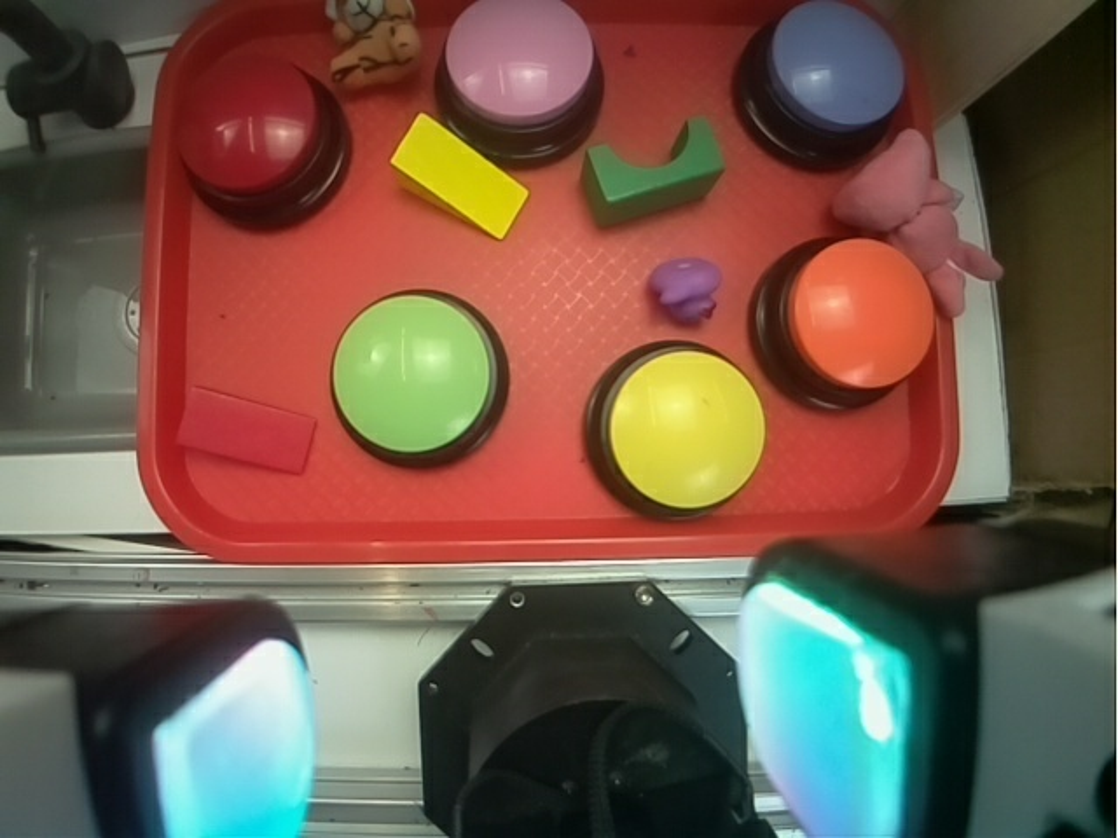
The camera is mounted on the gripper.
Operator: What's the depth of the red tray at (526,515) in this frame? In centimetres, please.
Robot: About 28.8 centimetres from the camera.
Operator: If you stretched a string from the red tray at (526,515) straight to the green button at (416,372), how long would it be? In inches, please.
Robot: 3.5 inches or so.
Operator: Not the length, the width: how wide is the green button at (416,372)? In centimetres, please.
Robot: Roughly 7.9 centimetres.
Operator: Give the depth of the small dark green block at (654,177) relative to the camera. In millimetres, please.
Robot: It's roughly 264 millimetres from the lens.
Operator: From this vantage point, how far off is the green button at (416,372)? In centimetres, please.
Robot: It's about 25.5 centimetres away.
